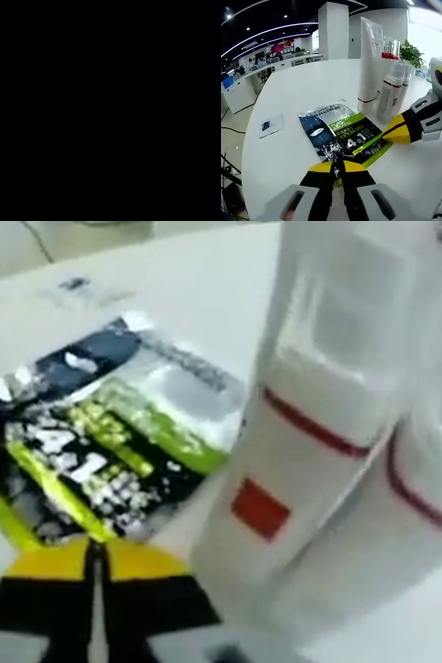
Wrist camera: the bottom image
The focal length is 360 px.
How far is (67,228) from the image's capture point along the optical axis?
2.603m

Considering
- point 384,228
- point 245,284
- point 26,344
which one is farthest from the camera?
point 245,284

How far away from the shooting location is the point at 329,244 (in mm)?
54

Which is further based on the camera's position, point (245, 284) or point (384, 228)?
point (245, 284)

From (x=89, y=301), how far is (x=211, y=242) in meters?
0.265

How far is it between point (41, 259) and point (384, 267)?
6.878ft

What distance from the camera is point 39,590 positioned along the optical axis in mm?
73

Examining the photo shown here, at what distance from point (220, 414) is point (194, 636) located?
13.4 cm

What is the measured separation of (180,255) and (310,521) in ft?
1.225

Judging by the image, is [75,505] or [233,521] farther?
[75,505]

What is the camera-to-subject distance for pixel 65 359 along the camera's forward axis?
7.26 inches

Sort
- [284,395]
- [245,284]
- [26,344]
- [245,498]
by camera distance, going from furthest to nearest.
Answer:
[245,284], [26,344], [245,498], [284,395]

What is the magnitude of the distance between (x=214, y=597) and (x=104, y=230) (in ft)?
11.150

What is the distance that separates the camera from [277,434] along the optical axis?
0.074 metres

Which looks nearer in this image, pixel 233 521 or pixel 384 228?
pixel 384 228

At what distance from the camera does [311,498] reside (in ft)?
0.255

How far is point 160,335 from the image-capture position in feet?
0.754

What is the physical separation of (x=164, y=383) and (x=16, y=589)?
139mm

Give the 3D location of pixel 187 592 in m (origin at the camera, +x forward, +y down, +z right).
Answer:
(0.081, 0.036, -0.006)

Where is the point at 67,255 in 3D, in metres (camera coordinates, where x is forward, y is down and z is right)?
(2.107, -1.332, -1.037)

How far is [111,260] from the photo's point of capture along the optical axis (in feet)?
1.059

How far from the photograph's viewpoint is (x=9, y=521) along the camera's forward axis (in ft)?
0.382

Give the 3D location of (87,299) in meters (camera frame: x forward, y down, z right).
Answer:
(0.251, -0.113, -0.102)
